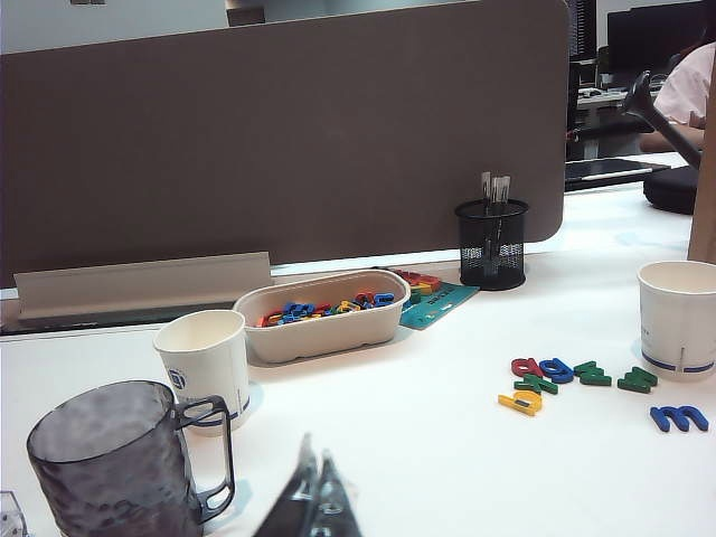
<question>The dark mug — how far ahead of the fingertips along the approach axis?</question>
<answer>Around 106 mm</answer>
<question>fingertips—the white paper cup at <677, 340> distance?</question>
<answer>Around 415 mm</answer>
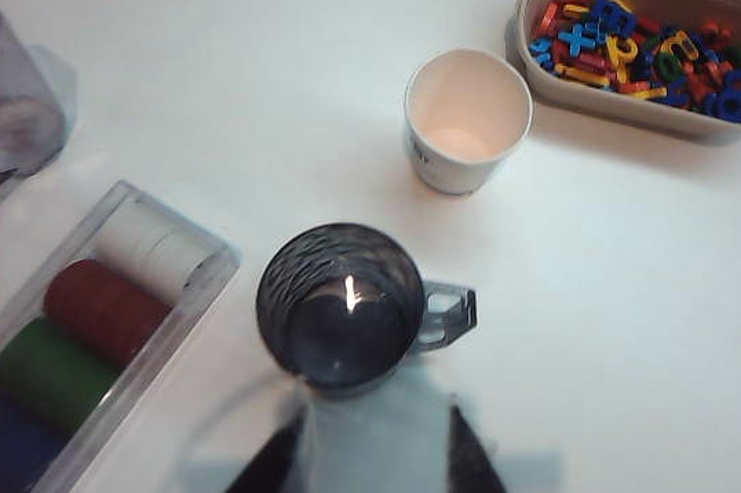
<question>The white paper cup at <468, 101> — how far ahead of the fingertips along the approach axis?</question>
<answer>Around 303 mm</answer>
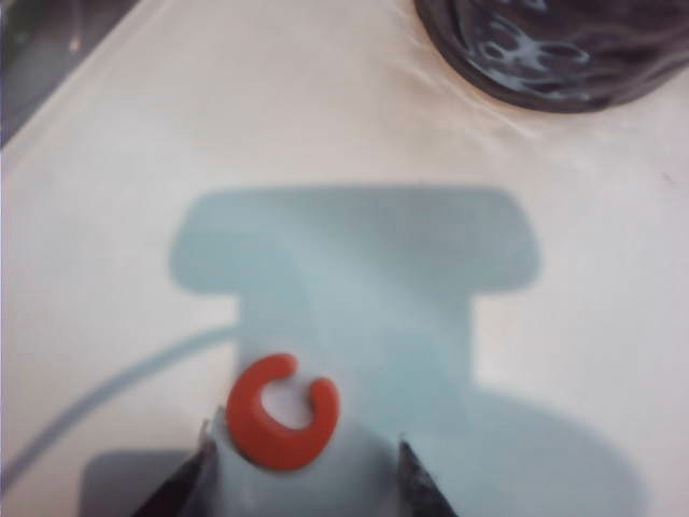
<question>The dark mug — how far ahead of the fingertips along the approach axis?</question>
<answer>Around 36 mm</answer>
